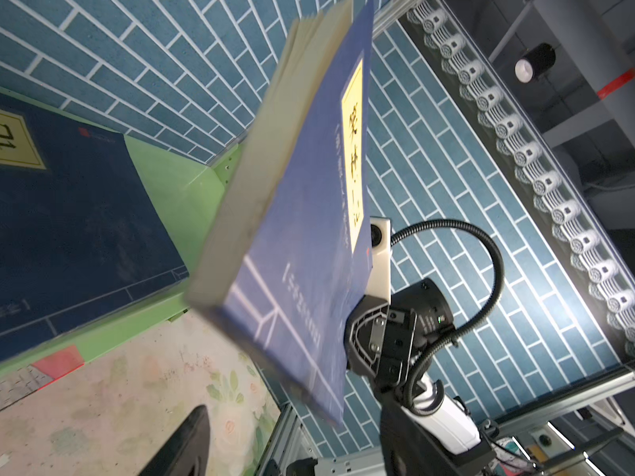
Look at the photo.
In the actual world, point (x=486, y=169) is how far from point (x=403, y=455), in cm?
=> 79.7 cm
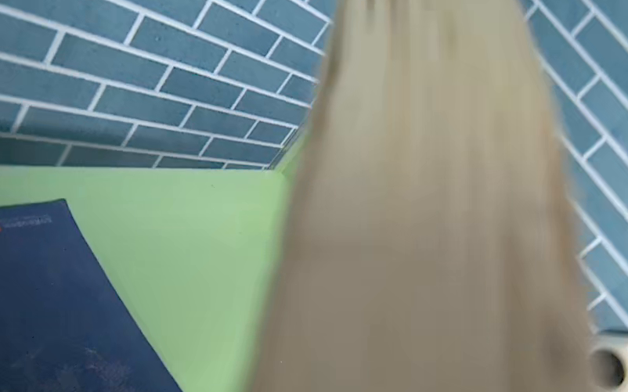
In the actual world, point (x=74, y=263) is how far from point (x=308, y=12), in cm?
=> 52.3 cm
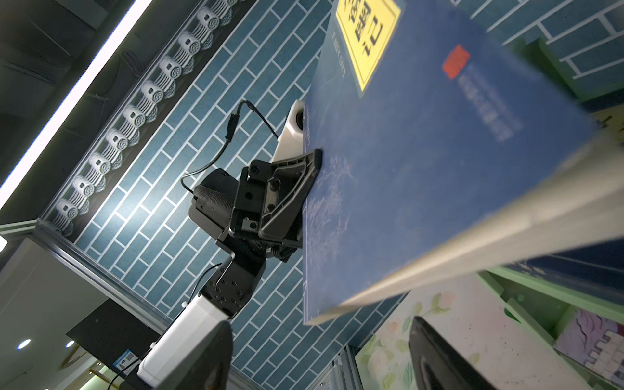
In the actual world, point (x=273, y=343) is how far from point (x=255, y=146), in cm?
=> 56.6 cm
